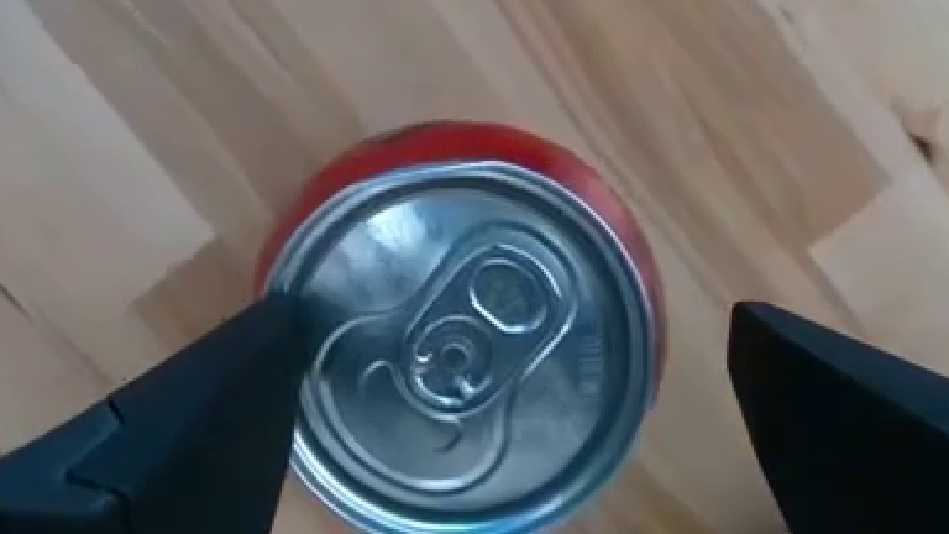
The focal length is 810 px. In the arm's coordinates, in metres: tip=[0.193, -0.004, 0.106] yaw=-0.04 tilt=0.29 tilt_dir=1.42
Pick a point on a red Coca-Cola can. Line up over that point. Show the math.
Red Coca-Cola can: pixel (455, 342)
Spot straight below the gripper: (536, 333)
Error right in the image ≈ -0.011 m
Error up in the image ≈ 0.000 m
Image right, in the arm's axes = (cos(yaw), sin(yaw)) = (cos(-0.04), sin(-0.04)) = (0.999, -0.040)
Image up, in the arm's axes = (-sin(yaw), cos(yaw)) = (0.040, 0.999)
Move = error right × image right + error up × image up = -0.011 × (0.999, -0.040) + 0.000 × (0.040, 0.999) = (-0.011, 0.000) m
New position = tip + move = (0.193, -0.004) + (-0.011, 0.000) = (0.182, -0.004) m
Distance to move = √((-0.011)² + 0.000²) = 0.011 m
Lined up before moving (within 0.02 m)? 0.011 < 0.02, so yes
